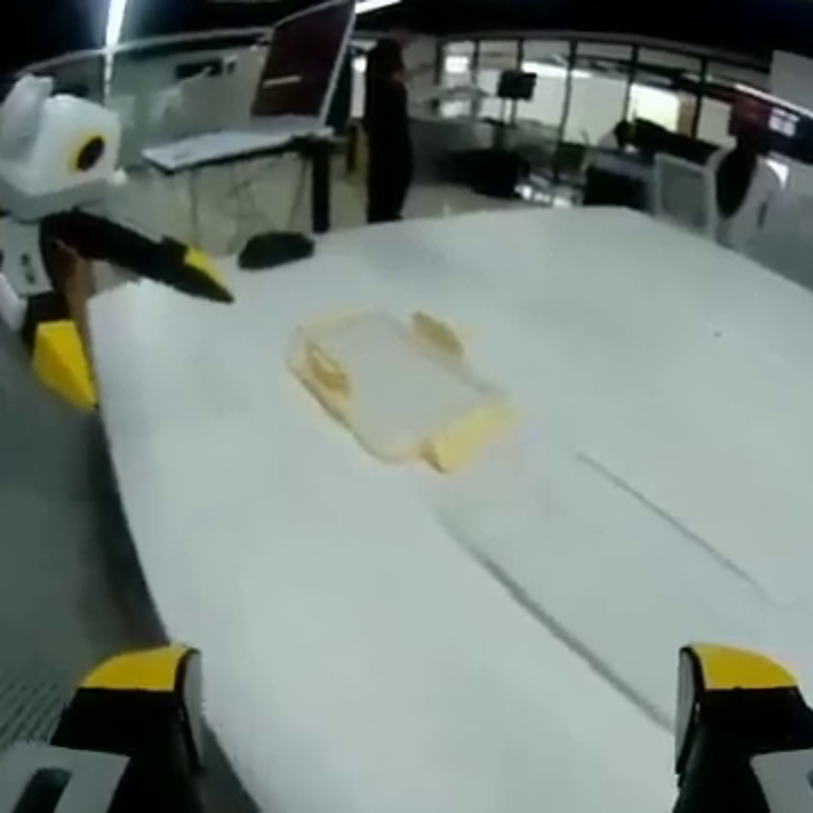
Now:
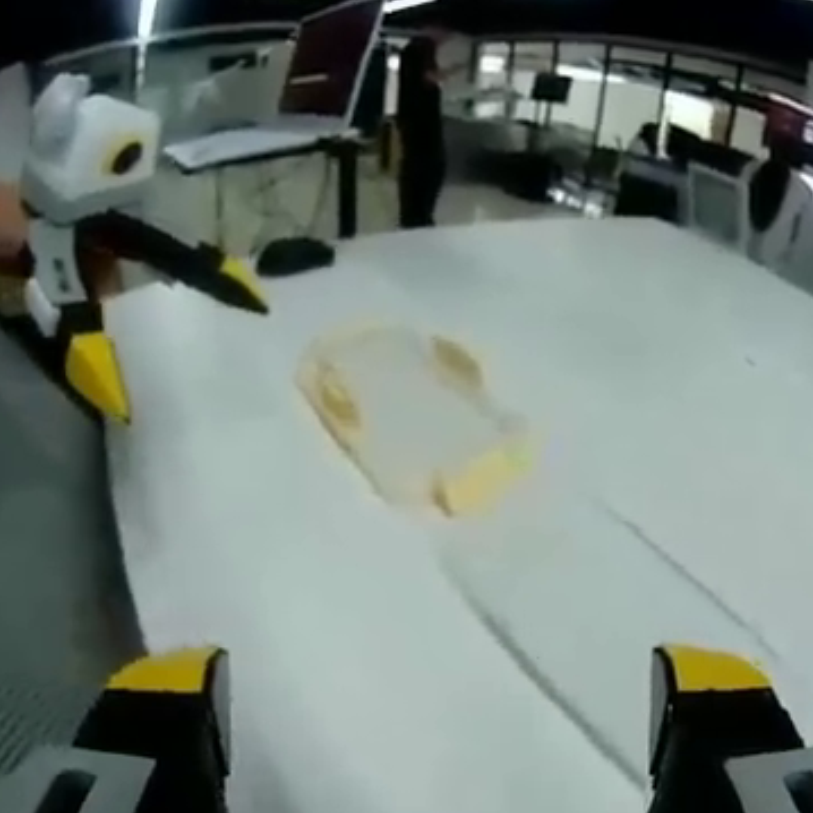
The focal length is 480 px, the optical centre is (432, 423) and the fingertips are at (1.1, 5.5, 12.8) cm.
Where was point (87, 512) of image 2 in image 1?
[90, 486]
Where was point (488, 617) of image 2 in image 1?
[486, 560]
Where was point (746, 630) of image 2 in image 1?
[746, 581]
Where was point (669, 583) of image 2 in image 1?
[664, 535]
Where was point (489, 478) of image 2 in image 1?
[476, 438]
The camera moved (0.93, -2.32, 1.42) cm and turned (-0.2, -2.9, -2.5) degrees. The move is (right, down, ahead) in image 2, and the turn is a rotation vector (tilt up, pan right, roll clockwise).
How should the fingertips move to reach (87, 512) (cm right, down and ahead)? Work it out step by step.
Match in image 1: (90, 486)
Lens distortion: too large to triangulate
Estimated depth ≈ 24.3 cm
Right of the camera ≈ -21.9 cm
Down from the camera ≈ 5.6 cm
Offset = (right, down, depth) − fingertips = (-21.9, 5.6, 24.3) − (1.1, 5.5, 12.8) = (-23.0, 0.1, 11.5) cm
Would closing now pinch that exact spot? no
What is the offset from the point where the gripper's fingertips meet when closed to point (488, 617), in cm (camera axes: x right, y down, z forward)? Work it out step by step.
Match in image 1: (486, 560)
Lens distortion: too large to triangulate
Estimated depth ≈ 21.8 cm
Right of the camera ≈ 2.7 cm
Down from the camera ≈ 9.4 cm
Offset = (right, down, depth) − fingertips = (2.7, 9.4, 21.8) − (1.1, 5.5, 12.8) = (1.6, 3.9, 9.0) cm
Would closing now pinch that exact spot? no
